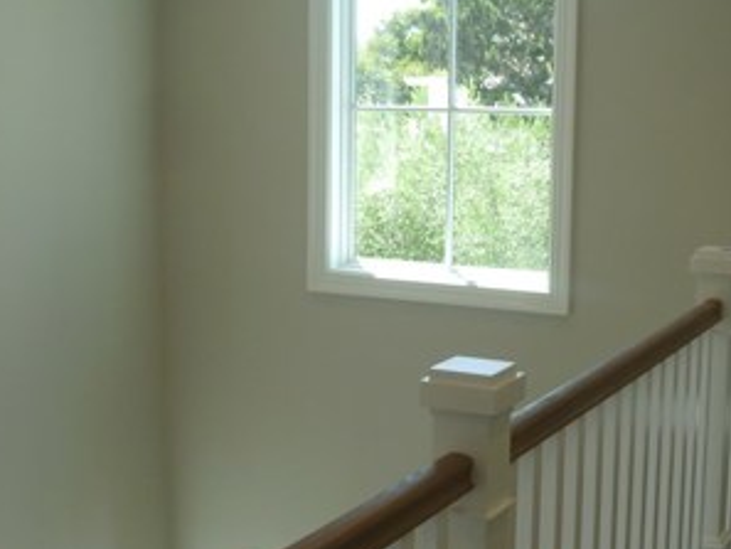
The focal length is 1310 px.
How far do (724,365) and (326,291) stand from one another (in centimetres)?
315

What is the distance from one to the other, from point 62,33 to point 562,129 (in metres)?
2.33

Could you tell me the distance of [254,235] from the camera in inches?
259

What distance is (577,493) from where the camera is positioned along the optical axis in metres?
2.50

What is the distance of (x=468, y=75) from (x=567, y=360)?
1413 millimetres

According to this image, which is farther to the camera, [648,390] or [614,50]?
[614,50]

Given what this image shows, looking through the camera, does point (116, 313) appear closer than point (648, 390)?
No

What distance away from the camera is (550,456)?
2.39 m

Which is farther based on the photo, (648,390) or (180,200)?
(180,200)

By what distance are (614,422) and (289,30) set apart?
4034 millimetres

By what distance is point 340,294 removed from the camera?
6.39 metres

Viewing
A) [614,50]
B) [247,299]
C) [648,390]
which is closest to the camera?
[648,390]

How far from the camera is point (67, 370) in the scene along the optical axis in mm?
6232

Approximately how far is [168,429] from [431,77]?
7.69 feet

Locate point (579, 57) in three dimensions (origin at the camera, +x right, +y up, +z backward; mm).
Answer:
(937, 947, -5693)

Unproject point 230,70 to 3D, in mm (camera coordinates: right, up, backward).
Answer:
(-674, 1018, -6510)

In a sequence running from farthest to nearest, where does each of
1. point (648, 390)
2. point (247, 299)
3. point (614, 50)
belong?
1. point (247, 299)
2. point (614, 50)
3. point (648, 390)

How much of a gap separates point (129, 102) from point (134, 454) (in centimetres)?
180

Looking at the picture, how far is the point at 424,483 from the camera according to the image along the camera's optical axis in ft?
6.24

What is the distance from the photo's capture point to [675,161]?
556cm

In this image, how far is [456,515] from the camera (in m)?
2.09

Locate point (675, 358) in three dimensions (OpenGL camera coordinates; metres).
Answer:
(0.73, -0.20, -3.08)

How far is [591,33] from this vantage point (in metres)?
5.66
